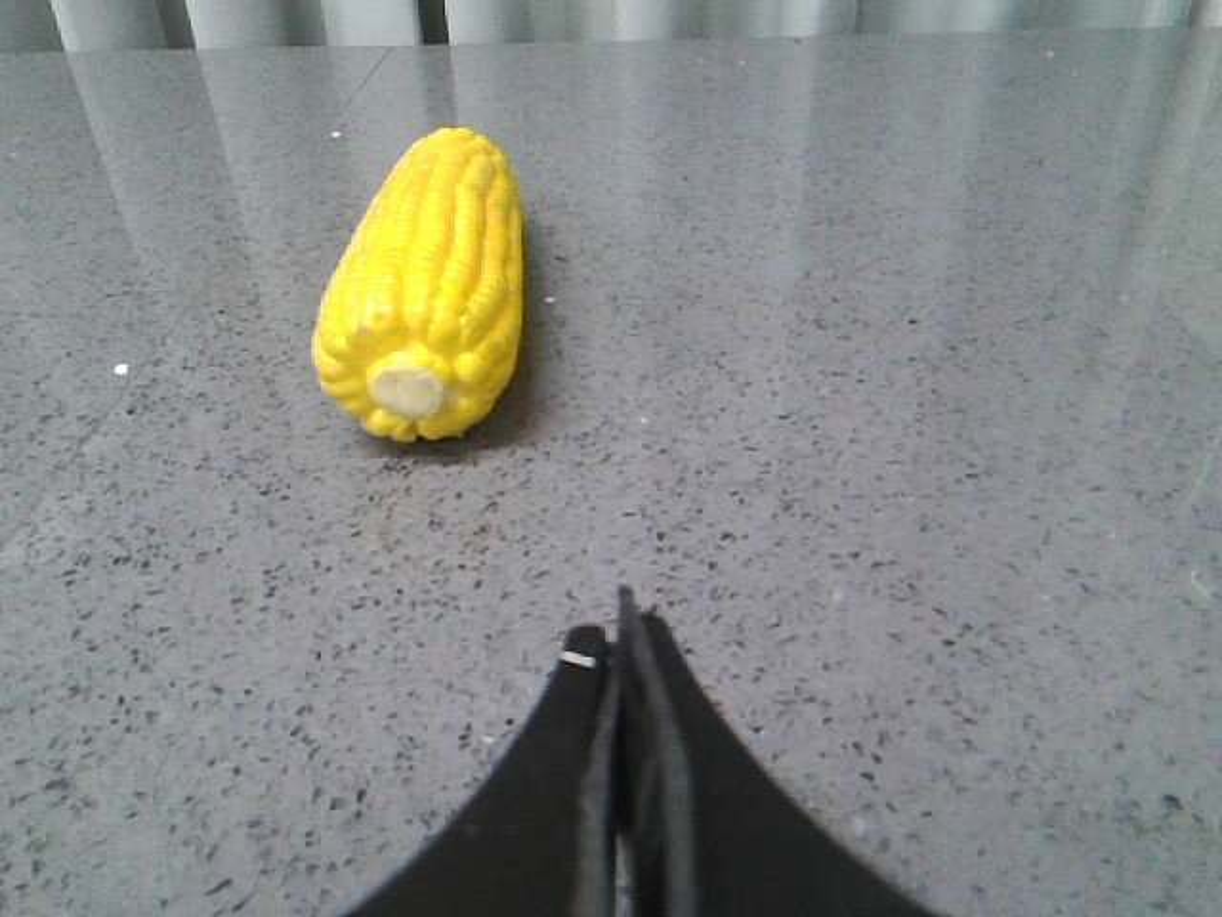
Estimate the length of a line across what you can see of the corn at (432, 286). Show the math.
Actual size ~ 5.5 cm
Opposite edges: (347, 244), (522, 331)
Size in the image = sqrt((522 - 347)**2 + (331 - 244)**2) = 195 px
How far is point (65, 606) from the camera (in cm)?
20.0
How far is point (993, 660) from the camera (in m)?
0.183
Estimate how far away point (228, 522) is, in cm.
22.2
